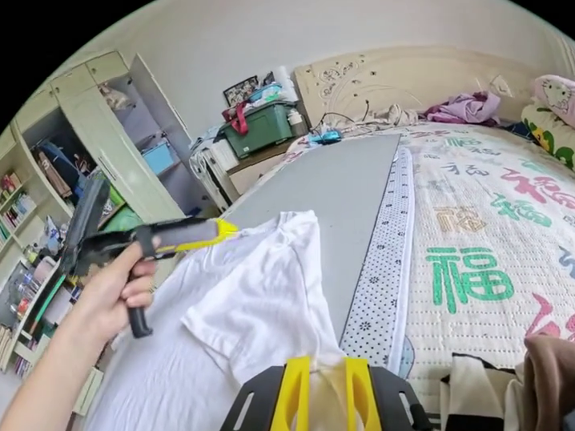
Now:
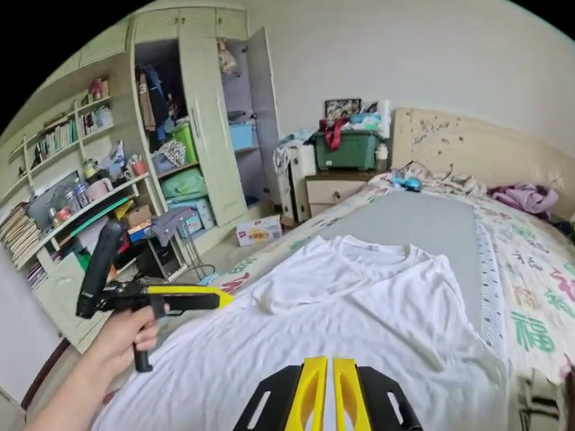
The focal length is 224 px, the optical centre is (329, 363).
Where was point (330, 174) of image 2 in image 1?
[251, 158]
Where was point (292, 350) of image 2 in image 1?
[142, 409]
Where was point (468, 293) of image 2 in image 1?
[349, 247]
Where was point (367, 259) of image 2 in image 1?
[230, 255]
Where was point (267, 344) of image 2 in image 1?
[131, 407]
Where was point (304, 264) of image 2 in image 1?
[174, 291]
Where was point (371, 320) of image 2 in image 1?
[205, 346]
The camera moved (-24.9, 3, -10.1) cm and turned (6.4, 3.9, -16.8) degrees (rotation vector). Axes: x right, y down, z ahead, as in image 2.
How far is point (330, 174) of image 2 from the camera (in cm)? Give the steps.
In image 1: (251, 158)
Lens distortion: too large to triangulate
Depth ≈ 149.9 cm
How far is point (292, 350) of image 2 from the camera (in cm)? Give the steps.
In image 1: (142, 409)
Lens distortion: too large to triangulate
Depth ≈ 33.9 cm
